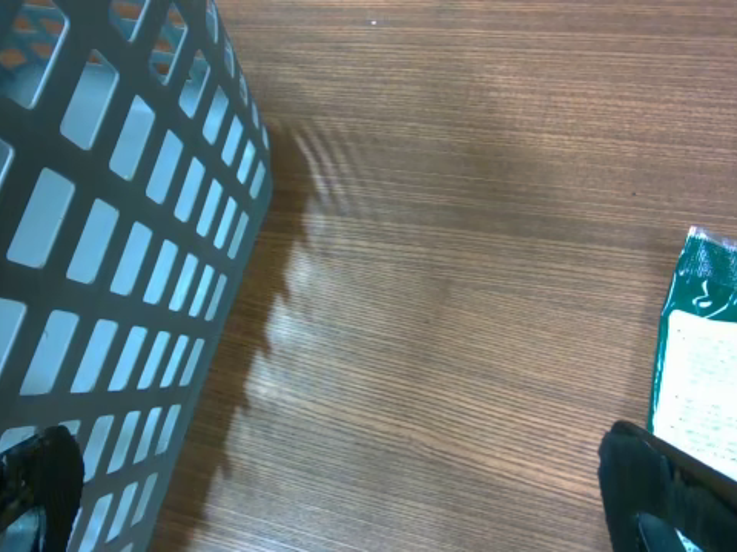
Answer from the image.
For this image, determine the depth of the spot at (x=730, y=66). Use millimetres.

306 millimeters

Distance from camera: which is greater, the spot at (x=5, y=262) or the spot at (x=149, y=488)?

the spot at (x=149, y=488)

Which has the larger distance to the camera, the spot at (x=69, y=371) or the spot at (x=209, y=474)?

the spot at (x=209, y=474)

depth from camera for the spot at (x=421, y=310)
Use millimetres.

302 millimeters

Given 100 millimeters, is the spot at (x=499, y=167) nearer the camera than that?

no

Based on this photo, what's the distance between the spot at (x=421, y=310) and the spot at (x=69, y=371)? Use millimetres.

190 millimeters

